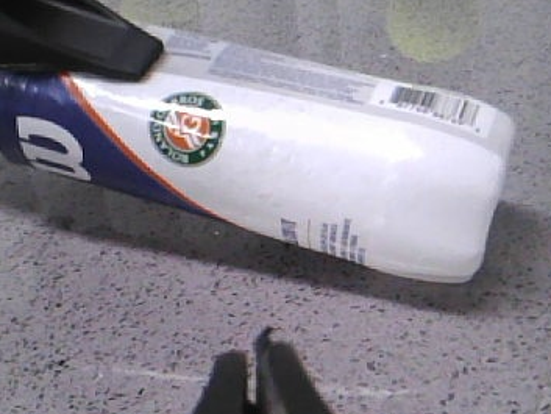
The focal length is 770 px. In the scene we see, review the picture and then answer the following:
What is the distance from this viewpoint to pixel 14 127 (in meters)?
0.32

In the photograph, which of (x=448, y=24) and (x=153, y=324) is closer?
(x=153, y=324)

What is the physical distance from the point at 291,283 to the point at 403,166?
77 mm

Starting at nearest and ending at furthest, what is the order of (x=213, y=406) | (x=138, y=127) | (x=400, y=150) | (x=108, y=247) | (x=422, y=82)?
(x=213, y=406) → (x=400, y=150) → (x=138, y=127) → (x=108, y=247) → (x=422, y=82)

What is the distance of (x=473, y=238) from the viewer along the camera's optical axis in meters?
0.27

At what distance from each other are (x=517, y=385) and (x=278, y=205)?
10.4cm

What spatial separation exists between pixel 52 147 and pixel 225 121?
7.8cm

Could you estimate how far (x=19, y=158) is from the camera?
0.33 meters

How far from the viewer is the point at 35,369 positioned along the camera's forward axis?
0.963 ft

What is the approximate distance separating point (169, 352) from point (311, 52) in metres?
0.26

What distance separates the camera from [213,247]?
343 mm

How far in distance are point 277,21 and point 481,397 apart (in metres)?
0.35

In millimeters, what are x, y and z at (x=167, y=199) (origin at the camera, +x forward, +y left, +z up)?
(309, 44, 3)

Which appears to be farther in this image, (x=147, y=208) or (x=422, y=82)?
(x=422, y=82)

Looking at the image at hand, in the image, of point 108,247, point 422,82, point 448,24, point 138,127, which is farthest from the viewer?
point 448,24

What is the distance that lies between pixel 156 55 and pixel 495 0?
310 millimetres

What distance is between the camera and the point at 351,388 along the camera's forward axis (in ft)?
0.90

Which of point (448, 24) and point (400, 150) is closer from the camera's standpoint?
point (400, 150)

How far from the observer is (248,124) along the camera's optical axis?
0.29 m

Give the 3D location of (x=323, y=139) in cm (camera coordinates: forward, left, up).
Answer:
(28.2, -1.8, 2.5)

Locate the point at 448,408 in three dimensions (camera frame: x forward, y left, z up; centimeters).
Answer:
(26.4, -5.8, -6.8)

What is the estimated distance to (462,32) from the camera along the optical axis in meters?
0.50

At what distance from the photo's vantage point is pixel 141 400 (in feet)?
0.91
